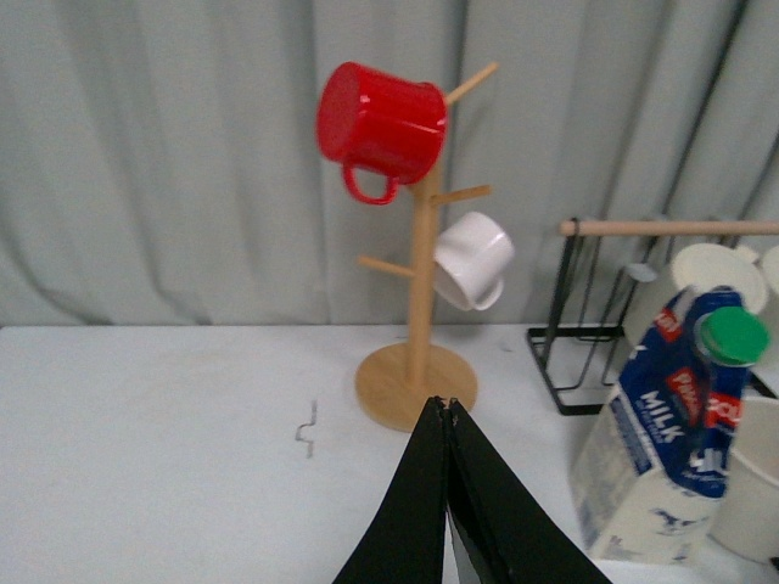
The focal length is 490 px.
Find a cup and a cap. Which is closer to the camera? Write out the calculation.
Cup: at (380, 121), depth ~ 31.3 cm
Cap: at (734, 337), depth ~ 25.4 cm
Depths: 25.4 < 31.3
Closer: cap
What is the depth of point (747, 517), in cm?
33.7
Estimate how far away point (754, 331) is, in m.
0.254
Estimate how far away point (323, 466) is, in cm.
42.2
